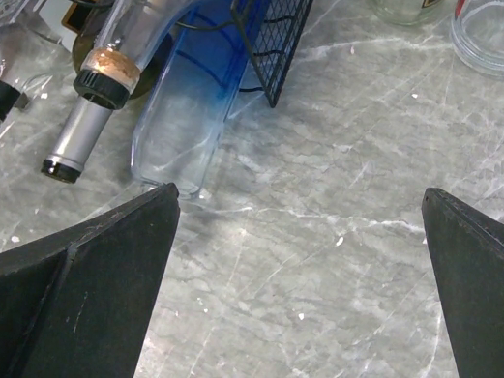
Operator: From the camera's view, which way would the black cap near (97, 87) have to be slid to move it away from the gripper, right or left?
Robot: left
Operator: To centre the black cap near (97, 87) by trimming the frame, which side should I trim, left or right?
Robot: right
